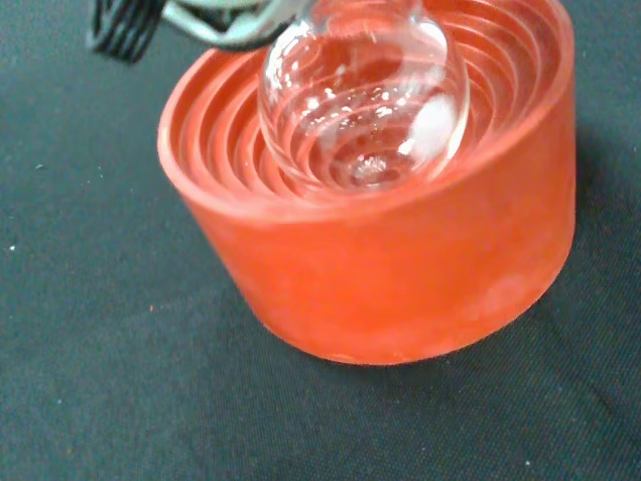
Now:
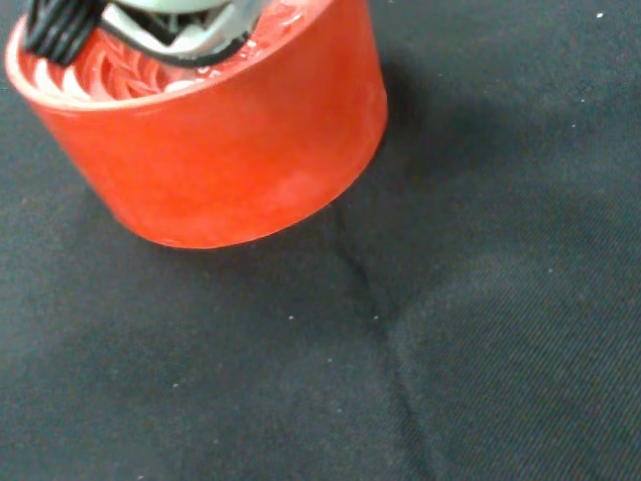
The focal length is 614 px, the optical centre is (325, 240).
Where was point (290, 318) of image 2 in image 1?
[526, 464]
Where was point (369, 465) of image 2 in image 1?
out of view
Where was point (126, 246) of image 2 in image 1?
[286, 364]
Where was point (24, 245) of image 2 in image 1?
[162, 364]
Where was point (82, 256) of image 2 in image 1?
[235, 377]
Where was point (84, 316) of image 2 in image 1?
[254, 457]
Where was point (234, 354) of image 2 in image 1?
out of view
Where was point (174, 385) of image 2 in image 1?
out of view
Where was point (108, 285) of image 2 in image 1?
[276, 416]
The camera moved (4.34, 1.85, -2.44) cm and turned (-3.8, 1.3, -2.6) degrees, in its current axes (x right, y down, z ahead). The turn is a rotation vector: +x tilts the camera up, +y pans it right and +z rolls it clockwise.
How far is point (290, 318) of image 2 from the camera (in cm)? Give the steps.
In image 1: (526, 464)
Lens distortion: small
Without the rotation = (526, 464) rotated by (3.8, -1.3, 2.6) degrees = (497, 426)
Shift in x = 497 - 290 = 207 px
Pixels from centre = 497 - 325 = 172 px
Depth = (focal length * move right - pixels from centre * move ahead) / shift = (614 * 4.34 - 172 * (-2.44)) / 207 = (2664.76 - (-419.68)) / 207 = 3084.44 / 207 = 14.9 cm
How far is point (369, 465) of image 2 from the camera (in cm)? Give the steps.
In image 1: out of view, so can't triangulate
Depth by eye ~ 12.3 cm
